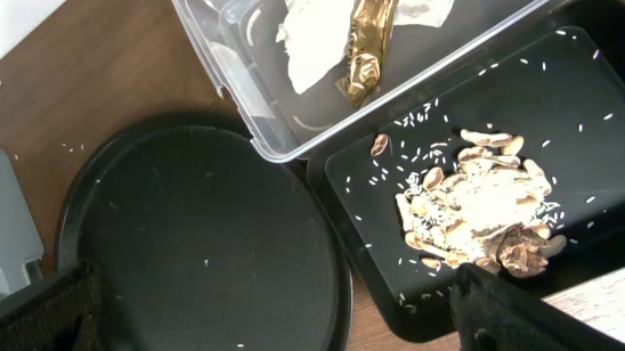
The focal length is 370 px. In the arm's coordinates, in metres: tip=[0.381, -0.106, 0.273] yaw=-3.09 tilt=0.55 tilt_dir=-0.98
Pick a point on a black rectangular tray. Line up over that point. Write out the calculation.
Black rectangular tray: at (536, 84)
Where the gripper would land: (361, 192)
Offset right in the image ≈ 0.147 m
Offset up in the image ≈ 0.097 m
Image right, in the arm's axes = (cos(yaw), sin(yaw)) = (cos(-3.09), sin(-3.09)) = (-0.999, -0.052)
Image up, in the arm's axes = (-sin(yaw), cos(yaw)) = (0.052, -0.999)
Move = offset right × image right + offset up × image up = 0.147 × (-0.999, -0.052) + 0.097 × (0.052, -0.999) = (-0.142, -0.105) m
New position = tip + move = (0.381, -0.106) + (-0.142, -0.105) = (0.239, -0.211) m
Distance to move = √((-0.142)² + (-0.105)²) = 0.177 m
Lined up already (within 0.02 m)? 0.177 ≥ 0.02, so no
